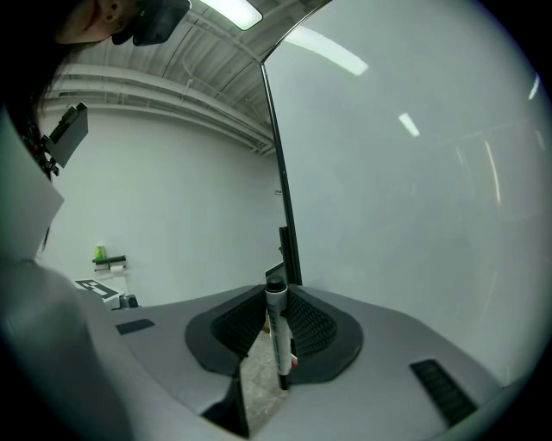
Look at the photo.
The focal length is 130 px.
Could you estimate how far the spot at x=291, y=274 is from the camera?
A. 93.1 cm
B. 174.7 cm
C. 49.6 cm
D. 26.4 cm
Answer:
D. 26.4 cm
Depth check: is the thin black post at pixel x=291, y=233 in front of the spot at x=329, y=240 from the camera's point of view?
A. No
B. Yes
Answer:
A. No
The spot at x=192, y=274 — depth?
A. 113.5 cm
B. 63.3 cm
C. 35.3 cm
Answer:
A. 113.5 cm
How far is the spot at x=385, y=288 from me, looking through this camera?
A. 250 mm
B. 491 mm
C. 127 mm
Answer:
C. 127 mm
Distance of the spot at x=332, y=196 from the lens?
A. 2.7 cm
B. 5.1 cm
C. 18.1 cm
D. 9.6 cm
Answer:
C. 18.1 cm
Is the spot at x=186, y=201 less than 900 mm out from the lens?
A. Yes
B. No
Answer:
B. No
